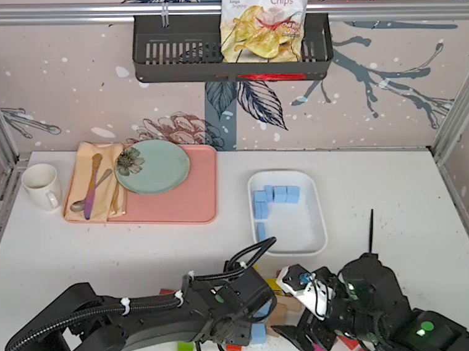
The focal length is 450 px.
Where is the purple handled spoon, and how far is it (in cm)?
(88, 205), 110.6 cm
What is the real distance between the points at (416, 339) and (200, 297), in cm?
28.8
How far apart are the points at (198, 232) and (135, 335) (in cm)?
55.9
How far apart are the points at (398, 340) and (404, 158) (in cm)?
78.6
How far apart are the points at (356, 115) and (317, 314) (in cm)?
67.5
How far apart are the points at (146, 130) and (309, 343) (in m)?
0.723
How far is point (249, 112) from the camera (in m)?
1.184
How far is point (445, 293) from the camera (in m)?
0.962
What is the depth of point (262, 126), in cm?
122.0
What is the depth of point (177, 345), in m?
0.863
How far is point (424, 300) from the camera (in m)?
0.955
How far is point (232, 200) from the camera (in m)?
1.121
